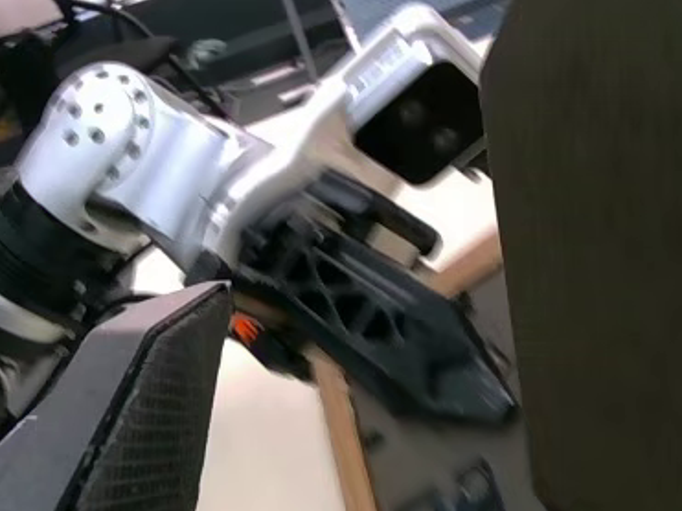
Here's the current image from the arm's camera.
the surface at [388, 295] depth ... 17 cm.
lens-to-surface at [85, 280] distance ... 31 cm.
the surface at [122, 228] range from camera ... 28 cm.
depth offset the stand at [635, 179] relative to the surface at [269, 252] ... -10 cm.
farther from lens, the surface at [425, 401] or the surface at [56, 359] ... The surface at [56, 359].
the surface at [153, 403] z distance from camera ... 8 cm.
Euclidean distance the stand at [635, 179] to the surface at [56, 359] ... 30 cm.
